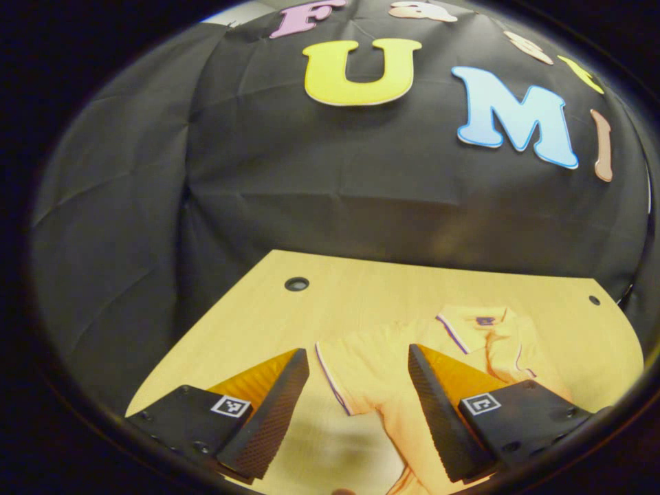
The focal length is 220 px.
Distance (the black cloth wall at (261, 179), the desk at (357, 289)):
47.5 cm
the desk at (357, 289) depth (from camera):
47.9 cm
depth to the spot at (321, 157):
55.9 cm
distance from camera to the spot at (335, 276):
53.7 cm
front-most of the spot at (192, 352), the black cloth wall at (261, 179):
The spot at (192, 352)
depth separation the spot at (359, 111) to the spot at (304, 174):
11.0 cm
